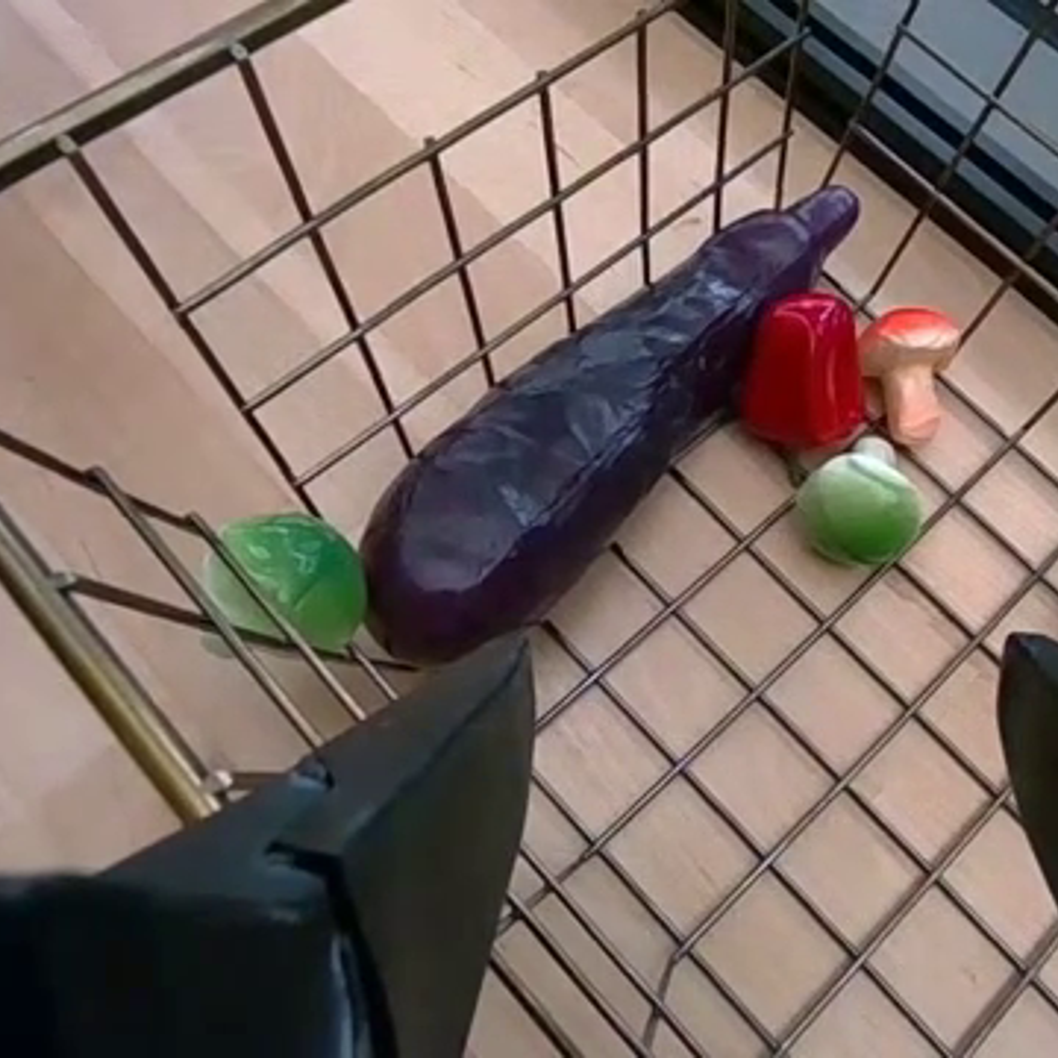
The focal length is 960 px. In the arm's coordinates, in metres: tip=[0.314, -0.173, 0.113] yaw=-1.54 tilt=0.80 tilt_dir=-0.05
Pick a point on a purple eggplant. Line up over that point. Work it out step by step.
Purple eggplant: pixel (583, 442)
Spot straight below the gripper: (675, 834)
Offset right in the image ≈ -0.024 m
Offset up in the image ≈ 0.078 m
Image right, in the arm's axes = (cos(yaw), sin(yaw)) = (cos(-1.54), sin(-1.54)) = (0.031, -1.000)
Image up, in the arm's axes = (-sin(yaw), cos(yaw)) = (1.000, 0.031)
Move = offset right × image right + offset up × image up = -0.024 × (0.031, -1.000) + 0.078 × (1.000, 0.031) = (0.077, 0.026) m
Target = tip + move = (0.314, -0.173) + (0.077, 0.026) = (0.391, -0.147) m
Length of the move = √(0.077² + 0.026²) = 0.081 m
Lined up before moving (within 0.02 m)? 0.081 ≥ 0.02, so no
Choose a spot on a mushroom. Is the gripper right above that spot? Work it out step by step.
Mushroom: pixel (909, 360)
Spot straight below the gripper: (675, 834)
Offset right in the image ≈ 0.062 m
Offset up in the image ≈ 0.120 m
Image right, in the arm's axes = (cos(yaw), sin(yaw)) = (cos(-1.54), sin(-1.54)) = (0.031, -1.000)
Image up, in the arm's axes = (-sin(yaw), cos(yaw)) = (1.000, 0.031)
Move = offset right × image right + offset up × image up = 0.062 × (0.031, -1.000) + 0.120 × (1.000, 0.031) = (0.122, -0.058) m
Target = tip + move = (0.314, -0.173) + (0.122, -0.058) = (0.436, -0.231) m
Length of the move = √(0.122² + (-0.058)²) = 0.135 m
Lined up (within 0.02 m)? 0.135 ≥ 0.02, so no
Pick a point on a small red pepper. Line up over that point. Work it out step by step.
Small red pepper: pixel (803, 371)
Spot straight below the gripper: (675, 834)
Offset right in the image ≈ 0.030 m
Offset up in the image ≈ 0.108 m
Image right, in the arm's axes = (cos(yaw), sin(yaw)) = (cos(-1.54), sin(-1.54)) = (0.031, -1.000)
Image up, in the arm's axes = (-sin(yaw), cos(yaw)) = (1.000, 0.031)
Move = offset right × image right + offset up × image up = 0.030 × (0.031, -1.000) + 0.108 × (1.000, 0.031) = (0.109, -0.027) m
Target = tip + move = (0.314, -0.173) + (0.109, -0.027) = (0.423, -0.200) m
Length of the move = √(0.109² + (-0.027)²) = 0.112 m
Lined up before moving (within 0.02 m)? 0.112 ≥ 0.02, so no
